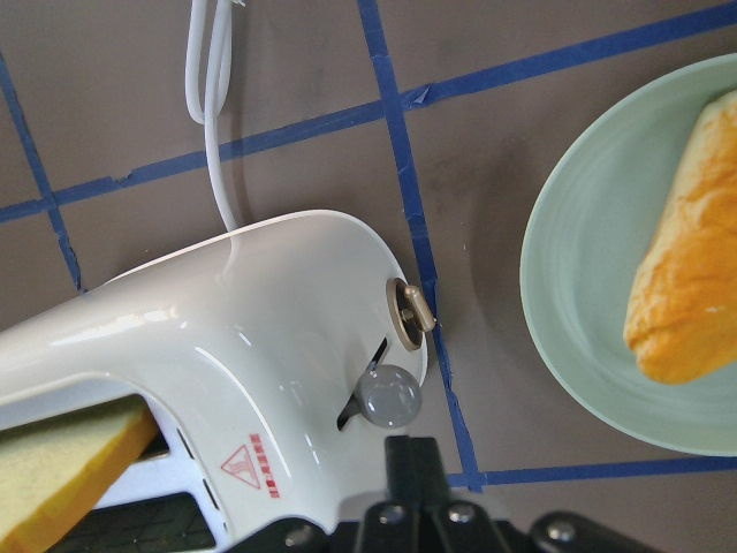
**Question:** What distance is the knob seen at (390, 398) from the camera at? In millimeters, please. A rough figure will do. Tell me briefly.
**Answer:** Looks like 188 millimeters.

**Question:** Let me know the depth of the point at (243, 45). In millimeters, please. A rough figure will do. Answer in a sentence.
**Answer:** That's 300 millimeters.

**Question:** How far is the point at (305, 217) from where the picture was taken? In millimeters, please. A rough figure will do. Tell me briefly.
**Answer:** Approximately 302 millimeters.

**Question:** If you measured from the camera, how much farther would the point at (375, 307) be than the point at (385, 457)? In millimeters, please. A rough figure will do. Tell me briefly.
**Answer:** Approximately 102 millimeters.

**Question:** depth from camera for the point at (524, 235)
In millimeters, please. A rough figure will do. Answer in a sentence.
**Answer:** I'd say 295 millimeters.

